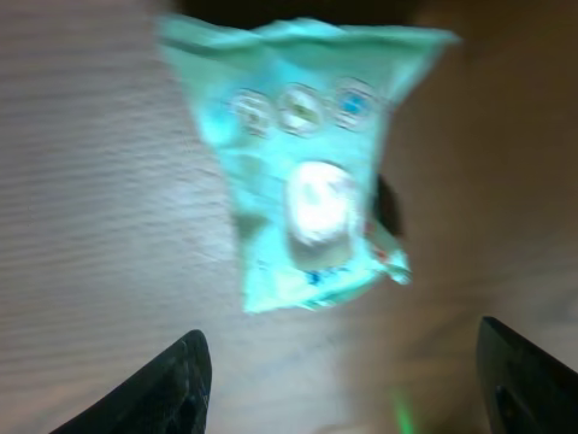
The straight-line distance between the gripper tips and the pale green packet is 3.0 inches.
